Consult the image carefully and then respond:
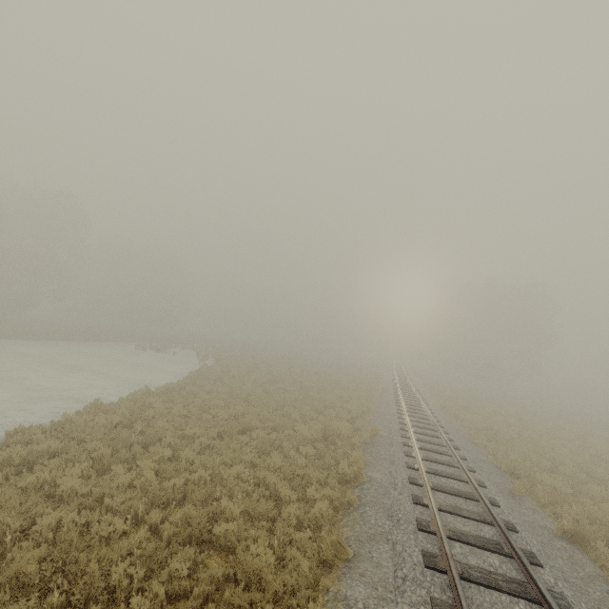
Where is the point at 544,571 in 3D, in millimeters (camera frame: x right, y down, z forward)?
(4972, 5523, 6301)

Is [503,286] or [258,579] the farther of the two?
[503,286]

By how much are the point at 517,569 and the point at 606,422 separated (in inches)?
1344

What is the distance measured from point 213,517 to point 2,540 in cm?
383

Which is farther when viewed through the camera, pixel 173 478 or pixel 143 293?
pixel 143 293

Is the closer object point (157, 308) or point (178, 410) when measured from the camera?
point (178, 410)

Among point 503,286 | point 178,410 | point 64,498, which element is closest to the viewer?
point 64,498

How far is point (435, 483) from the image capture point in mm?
9555

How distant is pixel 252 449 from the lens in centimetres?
1139

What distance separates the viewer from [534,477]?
42.0ft

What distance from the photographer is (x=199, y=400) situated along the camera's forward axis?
1623cm

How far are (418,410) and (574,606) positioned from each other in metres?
15.7

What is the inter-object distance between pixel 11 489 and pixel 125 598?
4.14 metres

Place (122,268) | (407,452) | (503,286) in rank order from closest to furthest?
(407,452) < (503,286) < (122,268)

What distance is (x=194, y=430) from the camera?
1130 cm

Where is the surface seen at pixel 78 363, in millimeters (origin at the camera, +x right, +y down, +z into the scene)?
(-18044, 4749, 24312)

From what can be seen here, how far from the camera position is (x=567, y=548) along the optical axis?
24.8 feet

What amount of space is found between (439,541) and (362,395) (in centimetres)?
1784

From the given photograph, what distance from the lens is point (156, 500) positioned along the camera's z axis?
7375 mm
